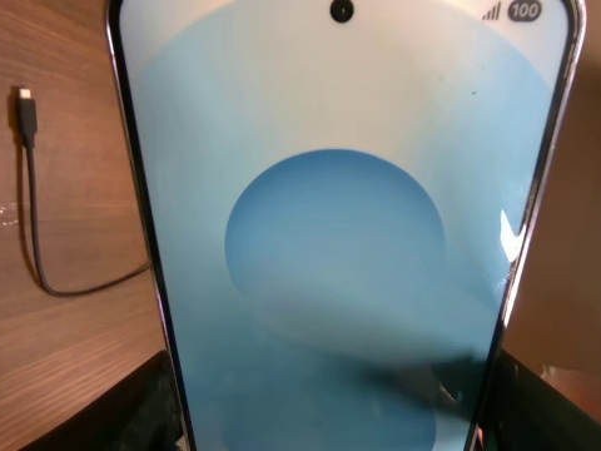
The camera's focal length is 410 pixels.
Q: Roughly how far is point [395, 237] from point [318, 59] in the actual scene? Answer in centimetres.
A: 3.4 cm.
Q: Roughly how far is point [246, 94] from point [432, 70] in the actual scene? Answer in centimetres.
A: 3.1 cm.
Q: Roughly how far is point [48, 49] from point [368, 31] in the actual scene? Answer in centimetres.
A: 32.4 cm.
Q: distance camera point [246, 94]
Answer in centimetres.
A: 6.9 cm.
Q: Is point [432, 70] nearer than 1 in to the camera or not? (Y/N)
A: N.
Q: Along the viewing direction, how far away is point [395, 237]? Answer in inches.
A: 3.0 in.
